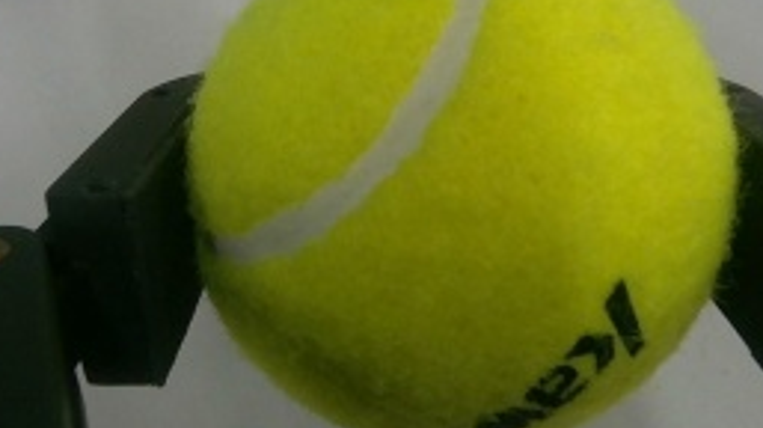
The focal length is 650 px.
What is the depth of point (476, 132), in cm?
6.4
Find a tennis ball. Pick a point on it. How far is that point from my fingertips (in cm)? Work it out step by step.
Where the fingertips would meet: pixel (444, 177), depth ~ 11.2 cm
Tennis ball: pixel (461, 135), depth ~ 6.4 cm
Ahead = object depth - fingertip depth = 6.4 - 11.2 = -4.8 cm
Right of the fingertips ~ -0.2 cm
Down from the fingertips ~ -0.8 cm
Straight-line distance = sqrt(ahead**2 + right**2 + down**2) = sqrt((-4.8)**2 + (-0.2)**2 + (-0.8)**2) = 4.9 cm
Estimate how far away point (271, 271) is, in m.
0.070
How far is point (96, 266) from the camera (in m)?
0.073
